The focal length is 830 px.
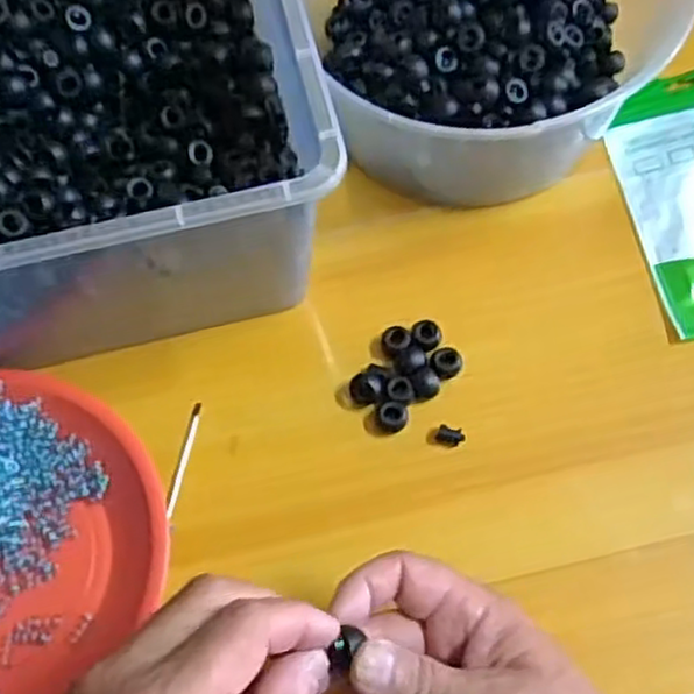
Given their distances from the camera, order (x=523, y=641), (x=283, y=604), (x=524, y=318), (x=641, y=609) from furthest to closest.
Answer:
(x=524, y=318)
(x=641, y=609)
(x=523, y=641)
(x=283, y=604)

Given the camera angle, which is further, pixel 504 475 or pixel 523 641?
pixel 504 475

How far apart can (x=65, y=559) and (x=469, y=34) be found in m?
0.366

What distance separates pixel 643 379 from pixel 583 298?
0.190ft

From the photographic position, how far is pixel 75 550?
43.3cm

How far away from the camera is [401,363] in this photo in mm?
457

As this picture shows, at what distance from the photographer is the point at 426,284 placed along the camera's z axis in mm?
483

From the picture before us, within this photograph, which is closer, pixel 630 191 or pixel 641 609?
pixel 641 609

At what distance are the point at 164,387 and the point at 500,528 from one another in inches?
7.97

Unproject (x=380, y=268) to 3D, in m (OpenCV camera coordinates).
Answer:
(0.020, -0.044, 0.488)

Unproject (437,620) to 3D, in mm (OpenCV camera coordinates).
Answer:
(38, 117, 342)

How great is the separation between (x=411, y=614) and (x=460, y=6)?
0.355m

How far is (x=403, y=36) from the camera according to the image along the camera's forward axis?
0.504m

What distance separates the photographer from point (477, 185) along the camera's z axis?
48.9cm

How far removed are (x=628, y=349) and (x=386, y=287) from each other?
0.468 feet

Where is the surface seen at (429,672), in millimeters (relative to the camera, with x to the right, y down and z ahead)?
(33, 129, 317)

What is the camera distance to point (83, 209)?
43.7cm

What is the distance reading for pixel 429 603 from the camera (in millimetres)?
341

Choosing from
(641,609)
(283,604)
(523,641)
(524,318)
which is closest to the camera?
(283,604)

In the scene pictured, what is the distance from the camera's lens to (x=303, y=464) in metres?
0.453

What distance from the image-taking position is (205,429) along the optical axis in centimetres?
45.9

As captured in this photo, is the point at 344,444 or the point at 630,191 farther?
the point at 630,191

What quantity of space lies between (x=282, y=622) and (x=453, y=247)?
27.0 centimetres
